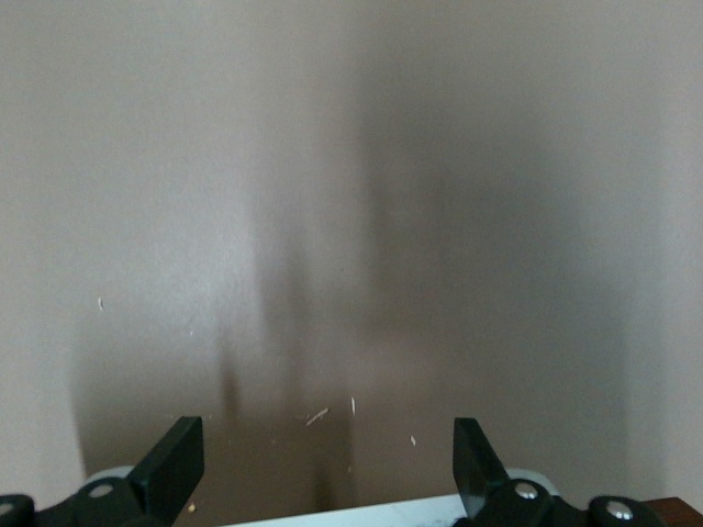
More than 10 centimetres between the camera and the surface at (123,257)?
yes

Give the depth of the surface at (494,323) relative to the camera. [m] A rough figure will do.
Maybe 0.28 metres.

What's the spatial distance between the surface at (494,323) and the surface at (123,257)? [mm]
About 235 millimetres.

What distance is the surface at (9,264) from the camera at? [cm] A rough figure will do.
25 centimetres or so.

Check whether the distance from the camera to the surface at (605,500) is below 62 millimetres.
no

